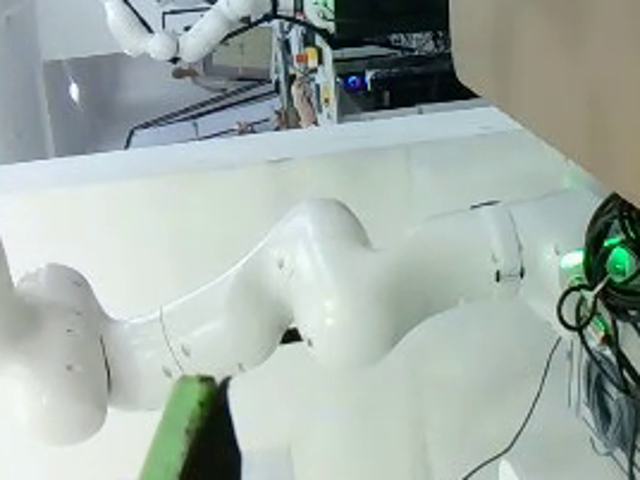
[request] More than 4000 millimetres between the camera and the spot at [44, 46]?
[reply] Yes.
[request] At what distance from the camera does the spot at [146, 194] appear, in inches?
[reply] Around 76.6 inches.
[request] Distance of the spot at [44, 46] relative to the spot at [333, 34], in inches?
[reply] Around 134.7 inches.
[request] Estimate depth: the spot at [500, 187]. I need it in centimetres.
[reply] Roughly 209.6 centimetres.
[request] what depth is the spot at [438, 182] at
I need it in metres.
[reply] About 2.055 metres.
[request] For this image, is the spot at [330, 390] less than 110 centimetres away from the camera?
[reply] No.
